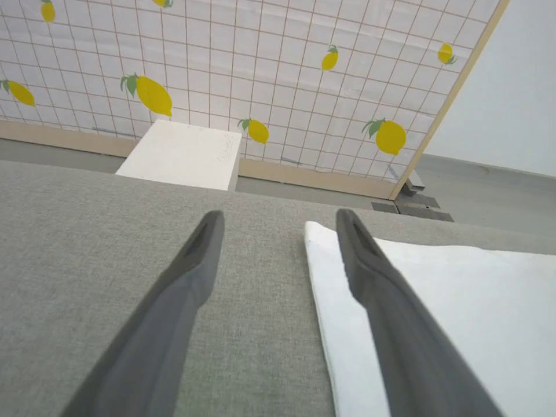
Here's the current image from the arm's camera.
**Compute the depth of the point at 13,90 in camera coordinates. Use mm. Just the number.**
654

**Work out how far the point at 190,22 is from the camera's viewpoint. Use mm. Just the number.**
554

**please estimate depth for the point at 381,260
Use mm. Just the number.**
91

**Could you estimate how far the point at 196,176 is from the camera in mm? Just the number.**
587

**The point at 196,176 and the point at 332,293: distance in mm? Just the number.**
465

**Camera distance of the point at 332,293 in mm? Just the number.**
189

